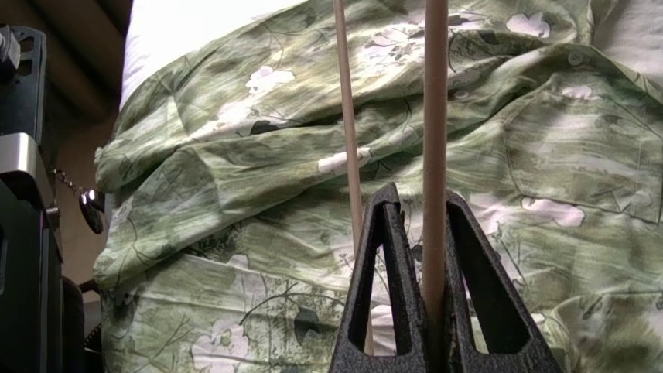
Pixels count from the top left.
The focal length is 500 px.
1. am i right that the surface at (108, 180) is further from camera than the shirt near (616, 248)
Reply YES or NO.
YES
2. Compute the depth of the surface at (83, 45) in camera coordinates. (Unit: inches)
56.3 in
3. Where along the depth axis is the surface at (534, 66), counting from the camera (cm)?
40.3 cm
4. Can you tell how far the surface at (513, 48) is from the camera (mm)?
428 mm
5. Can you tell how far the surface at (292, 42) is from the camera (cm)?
50.5 cm
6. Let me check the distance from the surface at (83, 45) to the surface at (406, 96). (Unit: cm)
127.4 cm
